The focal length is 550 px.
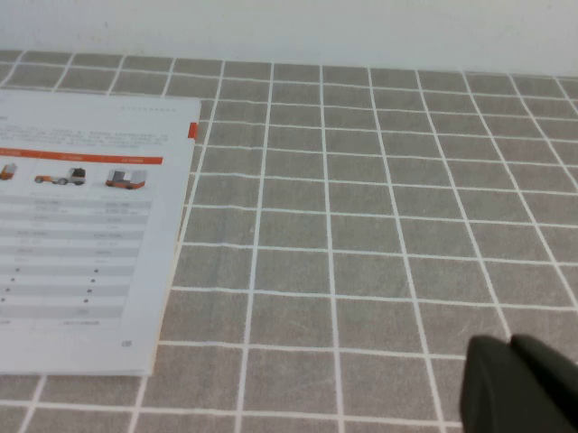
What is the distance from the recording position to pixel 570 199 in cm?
42.1

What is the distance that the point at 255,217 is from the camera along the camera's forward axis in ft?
1.24

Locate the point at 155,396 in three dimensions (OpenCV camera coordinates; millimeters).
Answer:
(-64, 83, 270)

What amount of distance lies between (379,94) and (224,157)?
185 millimetres

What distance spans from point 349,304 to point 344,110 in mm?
235

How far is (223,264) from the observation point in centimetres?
34.2

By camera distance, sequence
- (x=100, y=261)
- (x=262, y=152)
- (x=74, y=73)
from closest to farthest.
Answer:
1. (x=100, y=261)
2. (x=262, y=152)
3. (x=74, y=73)

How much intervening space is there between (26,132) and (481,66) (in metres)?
0.44

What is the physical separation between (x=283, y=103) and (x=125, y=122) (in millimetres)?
142

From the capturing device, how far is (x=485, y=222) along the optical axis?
15.45 inches

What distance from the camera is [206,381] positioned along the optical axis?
0.914 ft

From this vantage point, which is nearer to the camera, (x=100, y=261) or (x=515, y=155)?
(x=100, y=261)

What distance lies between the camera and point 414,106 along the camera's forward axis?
517 millimetres

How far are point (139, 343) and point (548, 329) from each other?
0.23 m

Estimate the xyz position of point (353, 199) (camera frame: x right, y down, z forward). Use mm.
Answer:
(49, -21, 401)

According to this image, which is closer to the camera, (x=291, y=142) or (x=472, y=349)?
(x=472, y=349)

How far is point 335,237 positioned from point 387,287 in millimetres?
52

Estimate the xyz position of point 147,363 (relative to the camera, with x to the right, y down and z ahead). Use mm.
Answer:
(-72, 70, 285)

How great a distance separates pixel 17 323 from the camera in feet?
0.98

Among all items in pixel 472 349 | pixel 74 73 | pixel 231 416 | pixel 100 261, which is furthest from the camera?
pixel 74 73

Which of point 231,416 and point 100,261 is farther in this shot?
point 100,261

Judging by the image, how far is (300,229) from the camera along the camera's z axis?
0.37 meters

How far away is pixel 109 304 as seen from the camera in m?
0.31
